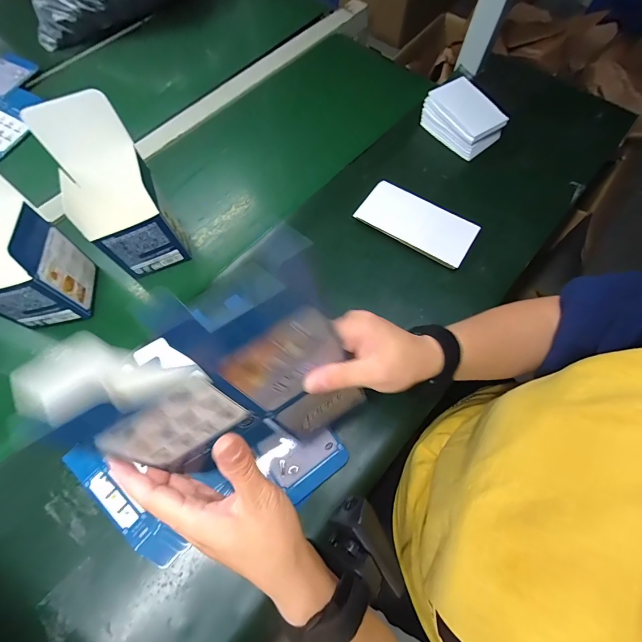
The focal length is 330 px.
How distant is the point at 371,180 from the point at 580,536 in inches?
18.37

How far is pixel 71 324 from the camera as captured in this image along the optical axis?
1.408 feet

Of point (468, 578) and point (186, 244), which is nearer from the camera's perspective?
point (468, 578)

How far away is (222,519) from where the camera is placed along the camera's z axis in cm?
20.9

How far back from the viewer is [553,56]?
3.118 feet

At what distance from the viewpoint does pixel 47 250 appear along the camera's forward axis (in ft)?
1.227

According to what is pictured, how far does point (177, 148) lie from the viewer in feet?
1.837

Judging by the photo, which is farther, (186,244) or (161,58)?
(161,58)

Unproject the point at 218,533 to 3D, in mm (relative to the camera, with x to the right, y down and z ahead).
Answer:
(-63, 131, 205)

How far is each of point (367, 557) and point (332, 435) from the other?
140 mm

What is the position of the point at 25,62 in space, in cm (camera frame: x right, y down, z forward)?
(-50.6, -44.3, 57.4)

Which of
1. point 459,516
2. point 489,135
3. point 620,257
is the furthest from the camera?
point 620,257

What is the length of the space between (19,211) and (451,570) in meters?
0.508

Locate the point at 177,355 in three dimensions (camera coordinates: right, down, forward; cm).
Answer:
(-17.2, 4.2, 40.1)

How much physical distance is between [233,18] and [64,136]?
65.9cm

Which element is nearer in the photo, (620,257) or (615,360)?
(615,360)

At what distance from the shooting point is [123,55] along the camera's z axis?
682 millimetres

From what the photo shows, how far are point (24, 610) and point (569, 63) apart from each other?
5.163ft

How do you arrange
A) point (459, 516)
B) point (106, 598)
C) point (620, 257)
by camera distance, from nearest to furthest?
1. point (459, 516)
2. point (106, 598)
3. point (620, 257)

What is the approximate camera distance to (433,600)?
0.235 metres

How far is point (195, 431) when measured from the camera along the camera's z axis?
0.763 ft

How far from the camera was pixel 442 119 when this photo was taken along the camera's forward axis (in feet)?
1.669

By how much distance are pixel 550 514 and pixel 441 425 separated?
9.01 inches
